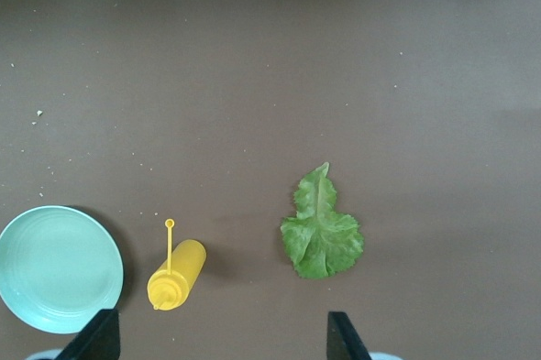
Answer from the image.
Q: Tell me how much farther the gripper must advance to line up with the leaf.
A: 35.5 centimeters.
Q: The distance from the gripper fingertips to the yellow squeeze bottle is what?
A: 24.2 centimeters.
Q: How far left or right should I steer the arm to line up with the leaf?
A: Right: 12.4 centimeters.
